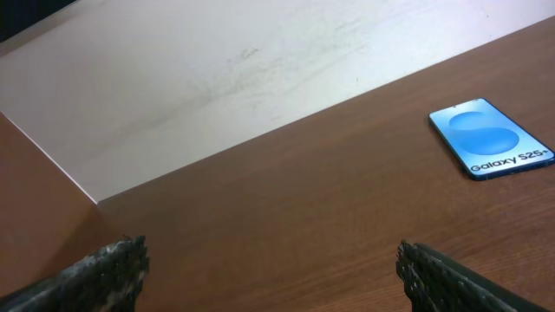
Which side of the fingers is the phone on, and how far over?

Estimate: 0.246 m right.

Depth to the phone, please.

Estimated at 0.310 m.

